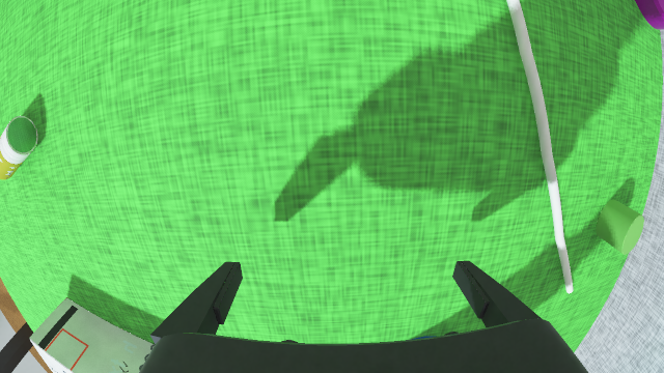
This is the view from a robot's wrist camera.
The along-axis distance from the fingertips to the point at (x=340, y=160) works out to 1 inch.
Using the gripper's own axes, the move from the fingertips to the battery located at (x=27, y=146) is 8 inches to the left, 2 inches up and 0 inches forward.
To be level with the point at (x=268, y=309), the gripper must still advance 1 inch.
